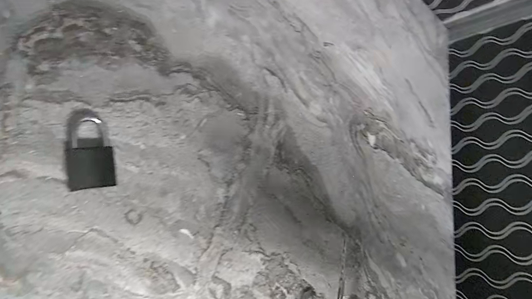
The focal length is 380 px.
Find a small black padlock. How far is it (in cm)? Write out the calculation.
Location: (88, 160)
Opposite edges: (85, 109), (92, 187)
Size in pixels = √((92 − 85)² + (187 − 109)²) = 78 px
Actual size ≈ 5.5 cm
Distance from the camera = focal length × actual size / size in pixels = 380 × 5.5 / 78 = 26.8 cm
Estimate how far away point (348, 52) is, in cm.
53.6
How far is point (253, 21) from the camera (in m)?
0.410
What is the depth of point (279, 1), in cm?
44.3
